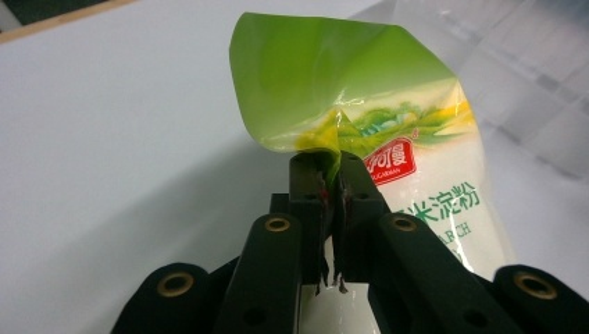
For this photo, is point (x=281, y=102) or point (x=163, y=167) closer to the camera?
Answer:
Point (x=281, y=102).
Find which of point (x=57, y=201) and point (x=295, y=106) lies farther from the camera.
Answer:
Point (x=57, y=201).
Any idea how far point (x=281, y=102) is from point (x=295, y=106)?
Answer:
About 0.2 in.
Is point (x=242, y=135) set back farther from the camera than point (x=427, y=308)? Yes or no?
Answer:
Yes.
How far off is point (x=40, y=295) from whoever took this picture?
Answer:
About 6.0 in.
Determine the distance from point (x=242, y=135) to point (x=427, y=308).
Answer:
About 7.4 in.
